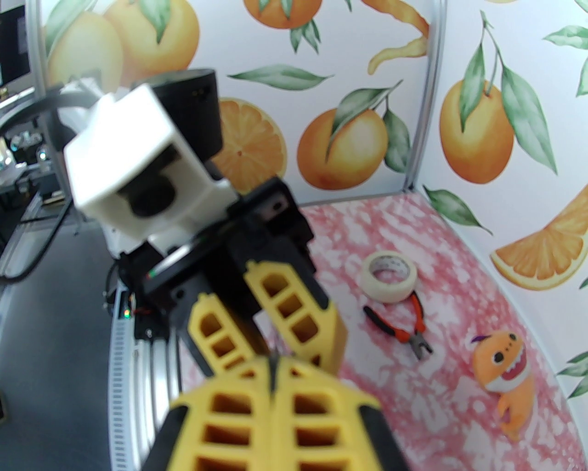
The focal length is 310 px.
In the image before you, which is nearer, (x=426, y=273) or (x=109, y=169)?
(x=109, y=169)

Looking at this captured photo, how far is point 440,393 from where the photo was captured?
0.40 meters

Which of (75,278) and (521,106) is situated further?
(75,278)

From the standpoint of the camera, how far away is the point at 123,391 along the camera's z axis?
400mm

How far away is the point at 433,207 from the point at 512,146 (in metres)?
0.36

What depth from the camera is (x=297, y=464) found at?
4.1cm

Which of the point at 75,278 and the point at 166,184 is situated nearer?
the point at 166,184

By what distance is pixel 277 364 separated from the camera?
0.08m

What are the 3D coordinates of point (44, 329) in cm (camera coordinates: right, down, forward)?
(-49.1, 22.6, 46.8)

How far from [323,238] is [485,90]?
553 millimetres

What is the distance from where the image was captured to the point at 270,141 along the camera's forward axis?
0.76 meters

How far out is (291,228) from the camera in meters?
0.17

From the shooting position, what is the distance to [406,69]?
70.0 cm

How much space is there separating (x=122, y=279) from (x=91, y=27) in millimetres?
550

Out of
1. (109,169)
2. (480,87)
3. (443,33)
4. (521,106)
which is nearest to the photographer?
(109,169)

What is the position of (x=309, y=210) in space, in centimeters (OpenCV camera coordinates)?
(8.8, -3.2, 79.1)

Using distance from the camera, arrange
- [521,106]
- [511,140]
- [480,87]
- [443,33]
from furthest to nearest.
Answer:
[443,33] > [480,87] > [511,140] > [521,106]

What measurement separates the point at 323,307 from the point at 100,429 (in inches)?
18.76

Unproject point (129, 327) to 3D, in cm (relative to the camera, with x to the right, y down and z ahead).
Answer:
(-27.6, 19.8, 50.3)

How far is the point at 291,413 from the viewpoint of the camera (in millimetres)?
57

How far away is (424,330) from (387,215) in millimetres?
366

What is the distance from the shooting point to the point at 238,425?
0.05 m

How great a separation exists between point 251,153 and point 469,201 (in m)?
0.59
